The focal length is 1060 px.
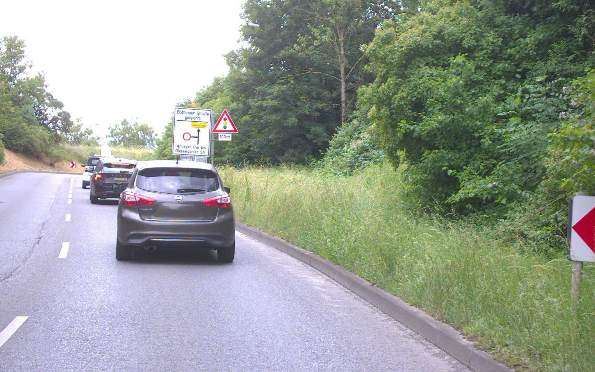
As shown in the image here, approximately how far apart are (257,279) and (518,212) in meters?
4.66

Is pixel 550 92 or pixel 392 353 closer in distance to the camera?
pixel 392 353

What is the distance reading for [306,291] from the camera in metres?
12.9

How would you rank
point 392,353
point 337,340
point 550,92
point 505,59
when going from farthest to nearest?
point 505,59, point 550,92, point 337,340, point 392,353

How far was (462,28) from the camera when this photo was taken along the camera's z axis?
18239 mm

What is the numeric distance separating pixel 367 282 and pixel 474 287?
11.1 ft

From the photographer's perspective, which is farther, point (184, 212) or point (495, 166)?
point (495, 166)

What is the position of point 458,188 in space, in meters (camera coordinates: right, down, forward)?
(2.68, 0.03, 17.74)

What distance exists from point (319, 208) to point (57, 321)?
874cm

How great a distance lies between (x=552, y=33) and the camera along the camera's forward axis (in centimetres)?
1729

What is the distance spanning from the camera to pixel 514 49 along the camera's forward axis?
1814cm

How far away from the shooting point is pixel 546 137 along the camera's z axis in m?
16.8

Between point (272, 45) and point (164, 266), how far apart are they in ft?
136

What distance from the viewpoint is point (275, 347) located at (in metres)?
8.91

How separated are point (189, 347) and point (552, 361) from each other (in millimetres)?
3139

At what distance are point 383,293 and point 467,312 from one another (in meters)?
2.67

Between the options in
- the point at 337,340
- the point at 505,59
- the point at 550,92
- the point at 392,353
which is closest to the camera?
the point at 392,353

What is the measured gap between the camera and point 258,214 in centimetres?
2345

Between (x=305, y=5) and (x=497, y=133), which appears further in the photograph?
(x=305, y=5)

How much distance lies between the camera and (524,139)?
14984 mm

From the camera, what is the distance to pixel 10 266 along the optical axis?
14769 millimetres

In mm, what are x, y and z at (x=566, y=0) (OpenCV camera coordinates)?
(4376, -2992, 17258)

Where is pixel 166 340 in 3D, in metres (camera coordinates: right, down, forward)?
(-1.13, 1.32, 9.13)
